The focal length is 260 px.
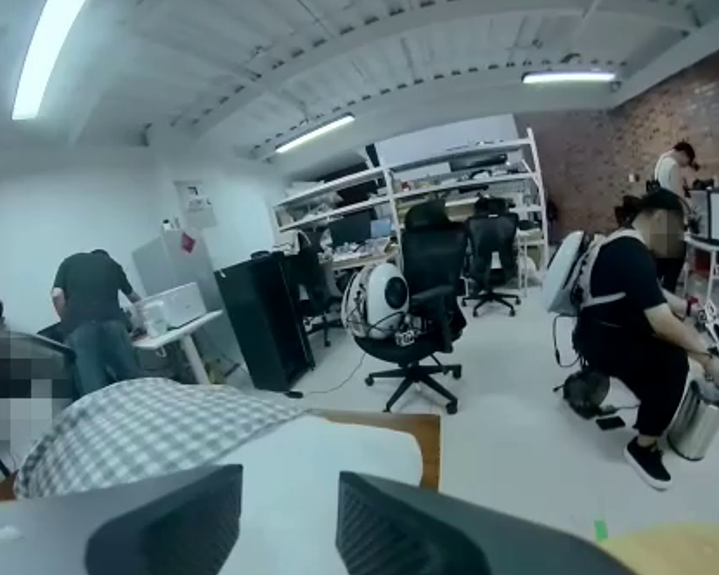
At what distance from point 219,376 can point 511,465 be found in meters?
1.910

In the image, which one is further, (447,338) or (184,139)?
(184,139)

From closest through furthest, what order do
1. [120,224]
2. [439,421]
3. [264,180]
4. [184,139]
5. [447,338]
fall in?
1. [439,421]
2. [447,338]
3. [120,224]
4. [184,139]
5. [264,180]

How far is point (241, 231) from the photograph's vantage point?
10.646 ft

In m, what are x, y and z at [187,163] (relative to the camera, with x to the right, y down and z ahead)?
(-1.872, -1.525, 2.574)

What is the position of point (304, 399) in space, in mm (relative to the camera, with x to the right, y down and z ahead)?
(-370, 780, 1710)

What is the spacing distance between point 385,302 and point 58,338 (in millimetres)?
2256

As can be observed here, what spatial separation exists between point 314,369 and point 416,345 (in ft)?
3.593

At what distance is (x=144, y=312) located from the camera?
1.320m

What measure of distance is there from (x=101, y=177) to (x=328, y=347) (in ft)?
8.964

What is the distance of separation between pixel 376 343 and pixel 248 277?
3.029ft

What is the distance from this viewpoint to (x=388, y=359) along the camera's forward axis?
1366 mm

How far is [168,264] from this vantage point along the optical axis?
5.817 feet

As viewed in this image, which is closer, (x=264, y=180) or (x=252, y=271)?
(x=252, y=271)

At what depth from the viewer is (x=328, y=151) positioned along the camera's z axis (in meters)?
4.185

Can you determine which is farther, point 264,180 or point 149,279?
point 264,180

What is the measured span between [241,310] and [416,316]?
116.2 centimetres

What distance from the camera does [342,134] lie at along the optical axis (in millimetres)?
4058

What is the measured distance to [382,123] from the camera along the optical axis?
3.892 metres

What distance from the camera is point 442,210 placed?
148.1 centimetres

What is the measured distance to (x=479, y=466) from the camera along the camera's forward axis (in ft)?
3.277

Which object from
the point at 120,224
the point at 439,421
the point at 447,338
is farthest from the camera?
the point at 120,224

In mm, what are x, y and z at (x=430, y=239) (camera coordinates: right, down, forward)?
(411, -277, 1576)
